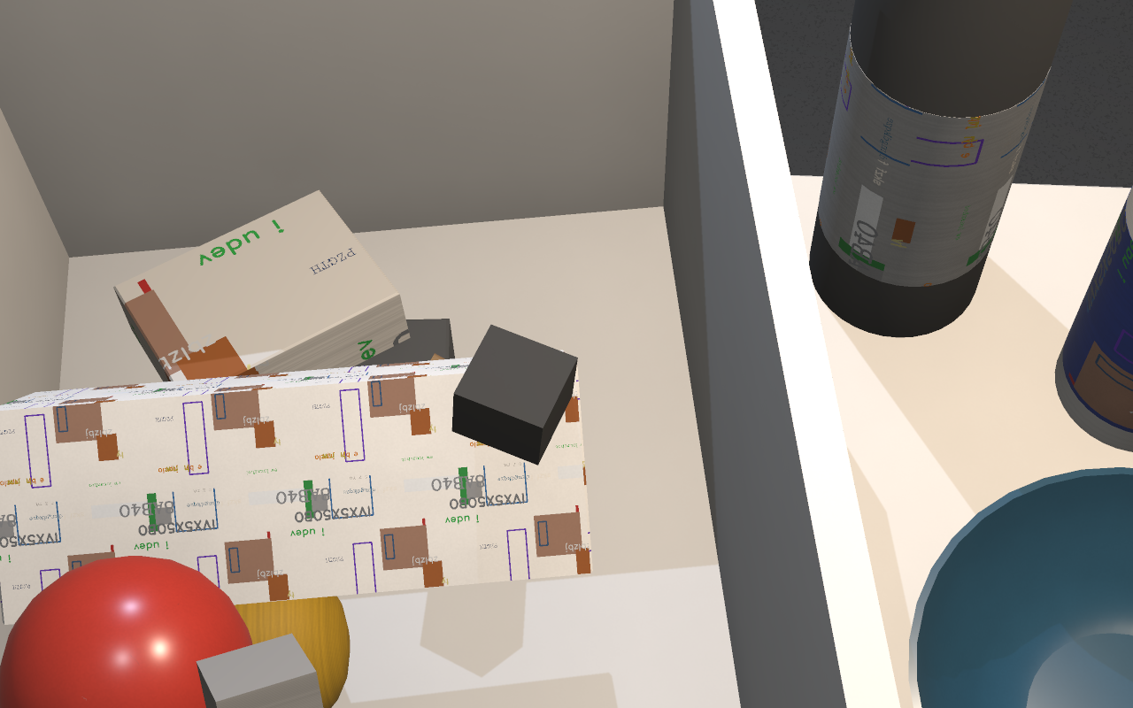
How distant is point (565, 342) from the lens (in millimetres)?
748

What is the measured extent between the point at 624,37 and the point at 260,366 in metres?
0.197

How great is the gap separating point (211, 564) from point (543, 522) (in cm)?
11.0

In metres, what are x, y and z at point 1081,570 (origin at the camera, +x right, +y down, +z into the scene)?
(0.204, 0.086, 0.674)

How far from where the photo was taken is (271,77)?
68.7 centimetres

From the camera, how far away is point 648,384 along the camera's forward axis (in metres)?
0.735

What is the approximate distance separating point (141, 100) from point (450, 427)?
0.227m

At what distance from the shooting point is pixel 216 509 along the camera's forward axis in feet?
1.830

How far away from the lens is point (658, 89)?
71.6 centimetres

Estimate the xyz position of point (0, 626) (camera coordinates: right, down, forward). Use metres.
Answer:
(-0.209, 0.100, 0.628)

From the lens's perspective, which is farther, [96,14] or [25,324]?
[25,324]

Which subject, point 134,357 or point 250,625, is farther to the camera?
point 134,357

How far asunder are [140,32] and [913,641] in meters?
0.374

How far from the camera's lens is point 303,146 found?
725mm

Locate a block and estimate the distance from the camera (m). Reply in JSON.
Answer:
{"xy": [513, 394], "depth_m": 0.534}

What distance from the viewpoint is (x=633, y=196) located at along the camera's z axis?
30.59 inches

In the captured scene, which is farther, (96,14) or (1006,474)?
(1006,474)

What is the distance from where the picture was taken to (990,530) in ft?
2.154
